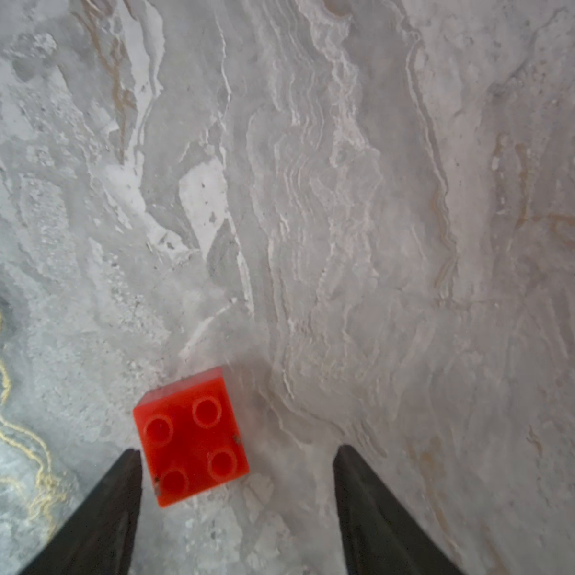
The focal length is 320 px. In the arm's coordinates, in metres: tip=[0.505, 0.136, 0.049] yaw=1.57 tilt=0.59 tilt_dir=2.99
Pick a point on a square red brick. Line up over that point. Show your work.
Square red brick: at (190, 438)
Where the gripper would land: (239, 448)
Offset right in the picture ≈ -0.016 m
Offset up in the picture ≈ 0.004 m
Picture right, in the arm's axes = (cos(yaw), sin(yaw)) = (cos(1.57), sin(1.57)) = (0.001, 1.000)
Picture up, in the arm's axes = (-sin(yaw), cos(yaw)) = (-1.000, 0.001)
Move = offset right × picture right + offset up × picture up = -0.016 × (0.001, 1.000) + 0.004 × (-1.000, 0.001) = (-0.004, -0.016) m
New position = tip + move = (0.505, 0.136) + (-0.004, -0.016) = (0.501, 0.120) m
Distance to move = √((-0.004)² + (-0.016)²) = 0.016 m
Lined up to begin with (within 0.02 m)? 0.016 < 0.02, so yes
